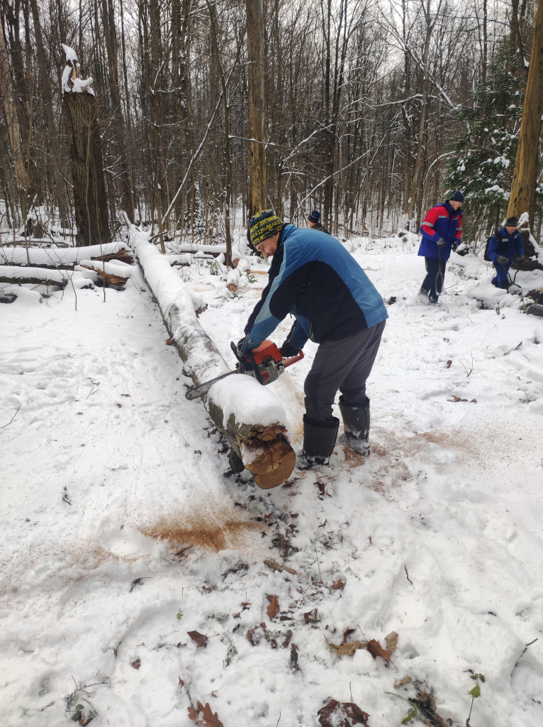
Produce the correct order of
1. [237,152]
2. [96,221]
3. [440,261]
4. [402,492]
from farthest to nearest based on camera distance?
[237,152]
[96,221]
[440,261]
[402,492]

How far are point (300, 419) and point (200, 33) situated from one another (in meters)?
11.6

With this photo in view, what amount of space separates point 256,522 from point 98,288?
4954mm

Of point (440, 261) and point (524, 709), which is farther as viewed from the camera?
point (440, 261)

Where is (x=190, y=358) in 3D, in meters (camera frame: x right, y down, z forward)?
(-0.76, -0.05, 3.56)

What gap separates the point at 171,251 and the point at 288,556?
840 centimetres

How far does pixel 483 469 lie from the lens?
2818 mm

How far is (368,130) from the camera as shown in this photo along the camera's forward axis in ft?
60.3

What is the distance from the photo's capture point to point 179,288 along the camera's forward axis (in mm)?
4973

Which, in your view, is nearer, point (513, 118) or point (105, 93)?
point (513, 118)

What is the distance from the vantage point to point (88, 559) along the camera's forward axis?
210cm

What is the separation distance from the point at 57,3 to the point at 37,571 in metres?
16.9

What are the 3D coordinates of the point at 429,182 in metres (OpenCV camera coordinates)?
(9.54, -10.95, 22.86)

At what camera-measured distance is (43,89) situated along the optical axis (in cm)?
917

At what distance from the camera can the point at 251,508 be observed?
2598 mm

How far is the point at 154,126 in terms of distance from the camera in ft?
27.5

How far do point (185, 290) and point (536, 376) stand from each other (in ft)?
13.5

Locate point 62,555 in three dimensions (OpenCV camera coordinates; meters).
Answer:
(-1.17, 1.07, 2.10)

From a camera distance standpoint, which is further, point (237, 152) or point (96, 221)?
point (237, 152)

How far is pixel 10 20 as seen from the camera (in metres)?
12.8

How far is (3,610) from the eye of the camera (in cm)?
181

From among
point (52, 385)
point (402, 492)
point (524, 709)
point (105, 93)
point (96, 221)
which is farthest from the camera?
point (105, 93)

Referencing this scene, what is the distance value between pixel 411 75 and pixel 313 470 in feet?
76.7
